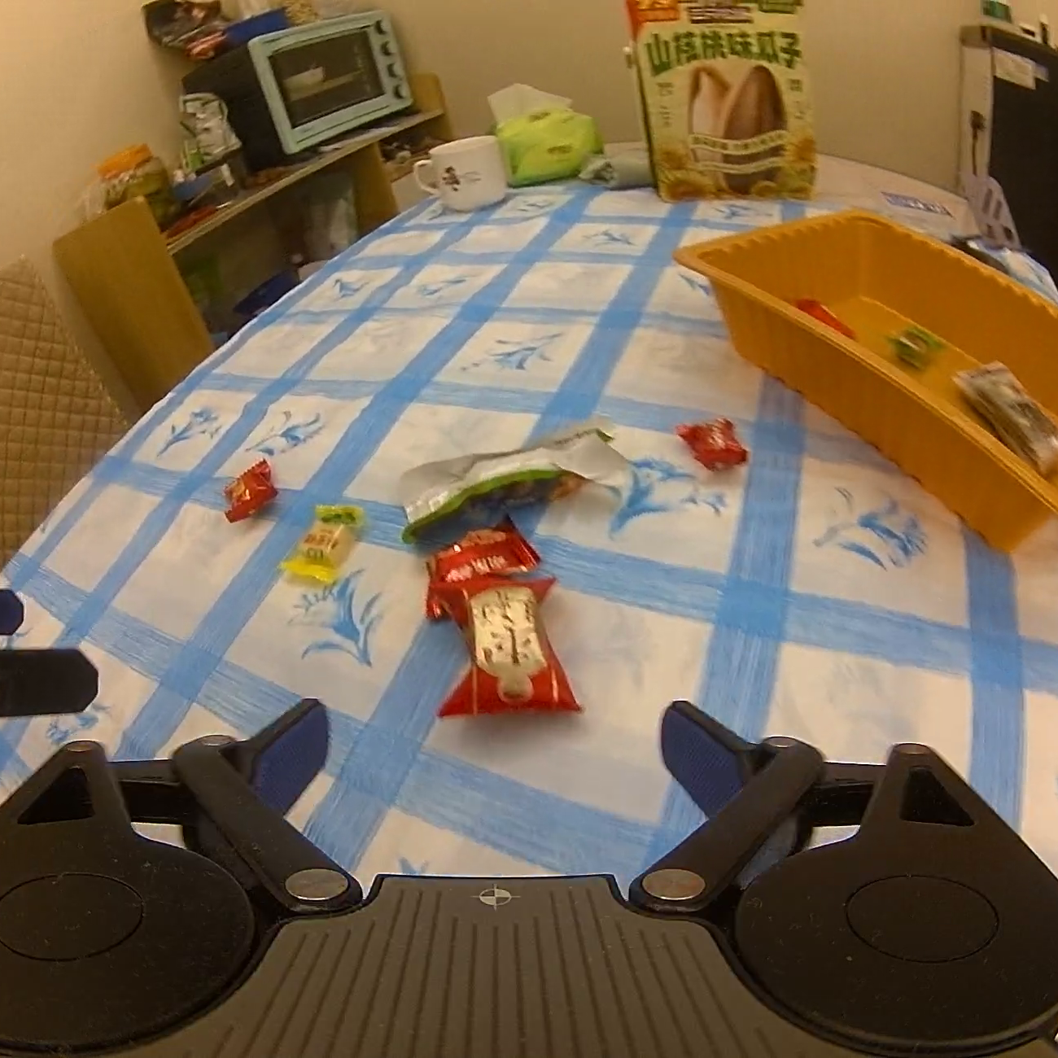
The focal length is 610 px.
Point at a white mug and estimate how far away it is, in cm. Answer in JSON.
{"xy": [461, 170], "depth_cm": 61.1}
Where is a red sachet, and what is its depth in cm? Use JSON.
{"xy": [516, 674], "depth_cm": 21.8}
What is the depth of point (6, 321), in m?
0.729
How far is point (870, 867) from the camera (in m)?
0.053
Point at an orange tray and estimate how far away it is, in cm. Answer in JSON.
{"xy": [882, 277], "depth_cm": 36.4}
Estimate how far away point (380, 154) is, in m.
1.124
